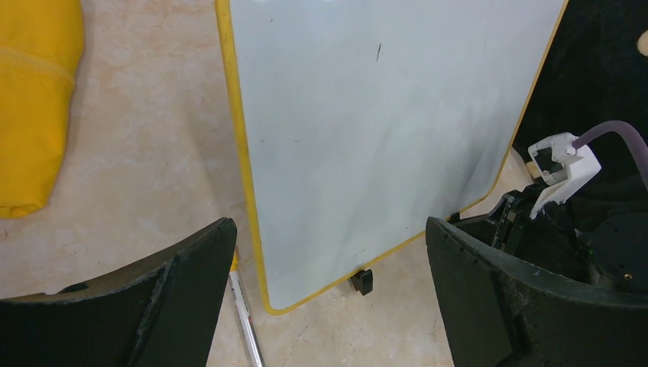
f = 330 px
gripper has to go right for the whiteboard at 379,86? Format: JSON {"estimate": true}
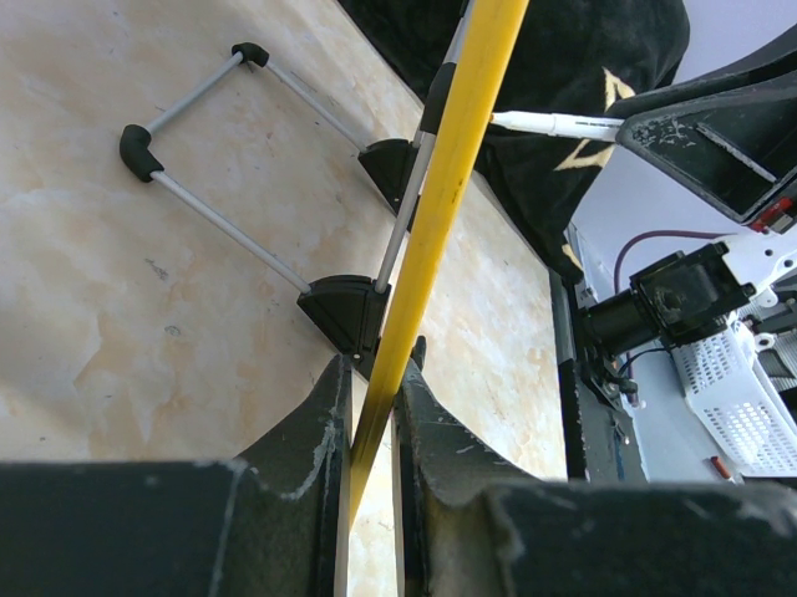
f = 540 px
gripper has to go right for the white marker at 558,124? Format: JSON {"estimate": true}
